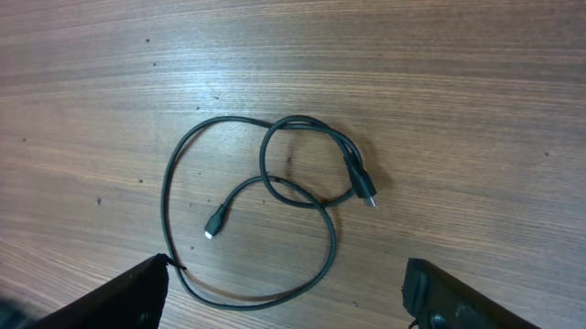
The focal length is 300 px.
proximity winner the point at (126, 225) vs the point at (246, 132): the point at (246, 132)
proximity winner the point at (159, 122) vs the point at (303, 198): the point at (303, 198)
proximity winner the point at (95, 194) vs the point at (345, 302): the point at (345, 302)
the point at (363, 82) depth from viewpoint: 278 millimetres
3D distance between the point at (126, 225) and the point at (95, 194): 65 millimetres
